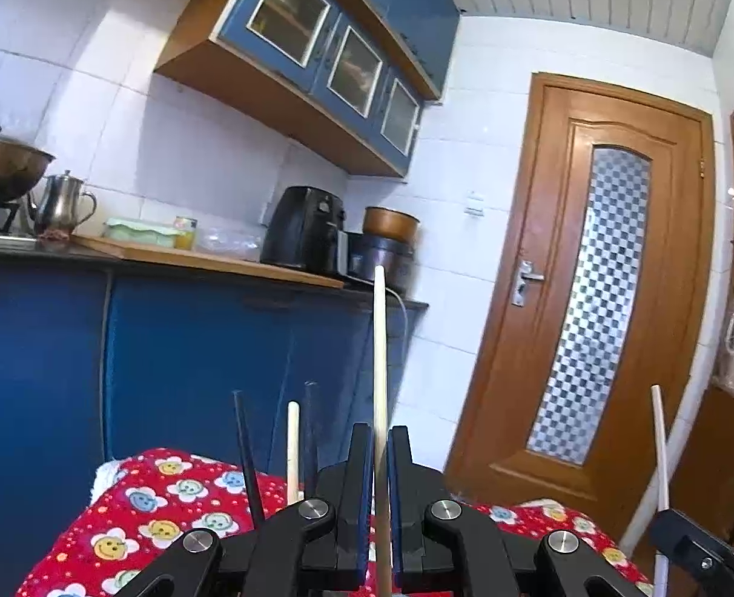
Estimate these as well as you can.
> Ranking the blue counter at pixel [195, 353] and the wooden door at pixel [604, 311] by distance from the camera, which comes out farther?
The more distant is the wooden door.
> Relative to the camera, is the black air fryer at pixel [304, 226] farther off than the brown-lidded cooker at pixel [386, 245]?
no
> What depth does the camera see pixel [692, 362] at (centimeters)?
99.8 centimeters from the camera.
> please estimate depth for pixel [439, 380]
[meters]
It's roughly 1.494 meters from the lens.
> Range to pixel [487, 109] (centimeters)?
I'd estimate 147.1 centimeters.
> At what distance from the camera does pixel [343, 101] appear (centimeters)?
I'd estimate 112.2 centimeters.
